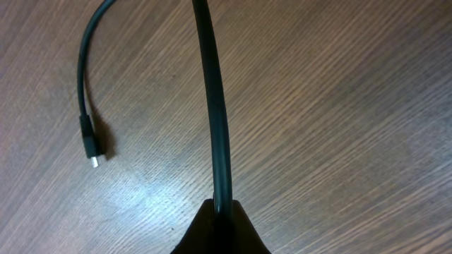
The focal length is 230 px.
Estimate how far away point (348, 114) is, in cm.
16.0
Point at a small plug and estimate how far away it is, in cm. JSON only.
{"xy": [93, 150], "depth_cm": 21.8}
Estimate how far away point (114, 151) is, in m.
0.221
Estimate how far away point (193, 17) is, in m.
0.183
